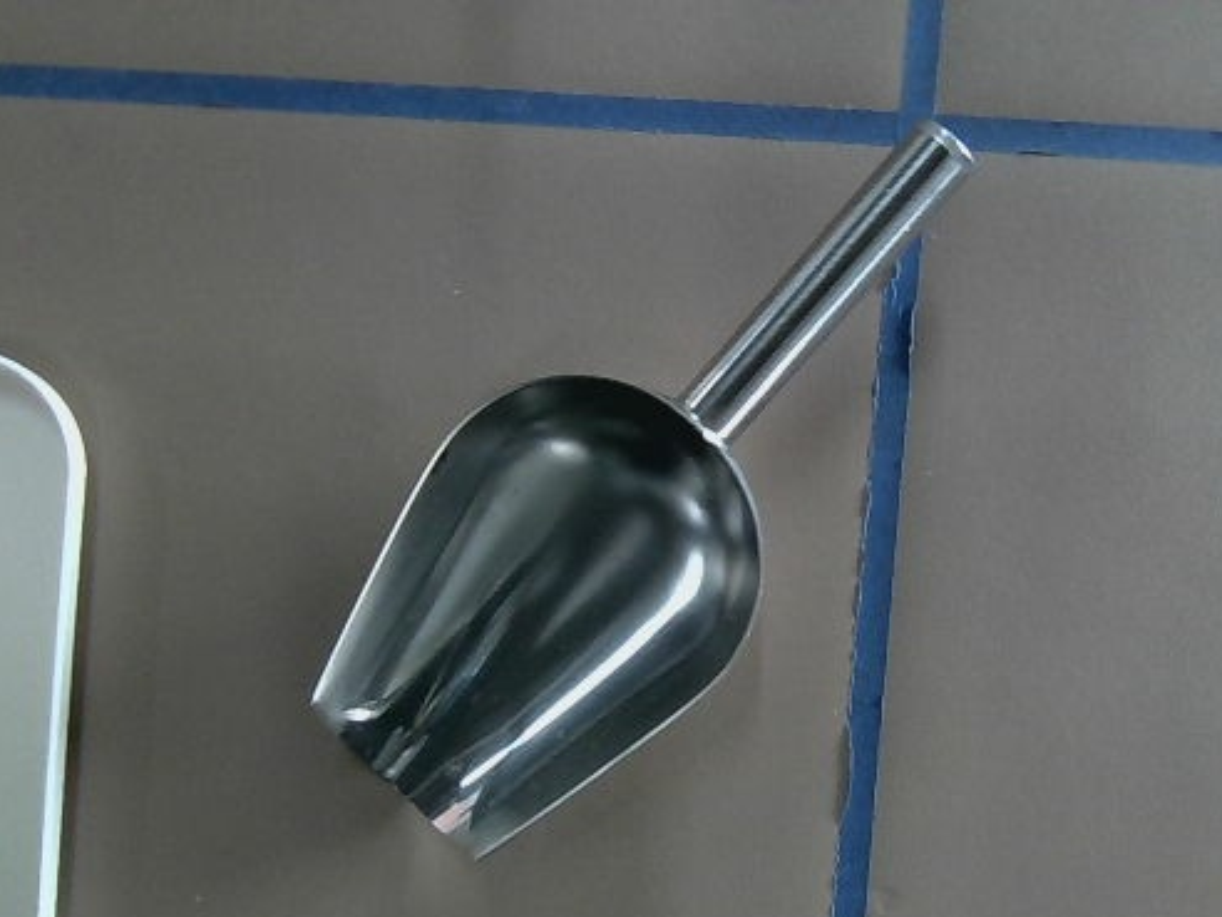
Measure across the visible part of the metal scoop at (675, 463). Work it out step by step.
Actual size ≈ 23.4 cm
Edges: (372, 767), (948, 191)
Apparent size = √((948 - 372)² + (767 - 191)²) = 815 px
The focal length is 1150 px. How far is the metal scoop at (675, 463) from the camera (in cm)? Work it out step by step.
Depth = focal length · actual size / apparent size = 1150 · 23.4 / 815 = 33.0 cm
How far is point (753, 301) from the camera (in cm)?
35.5
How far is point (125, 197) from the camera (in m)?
0.363
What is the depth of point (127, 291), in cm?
36.4
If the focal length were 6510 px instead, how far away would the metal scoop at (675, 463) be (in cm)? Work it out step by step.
Depth = focal length · actual size / apparent size = 6510 · 23.4 / 815 = 186.9 cm
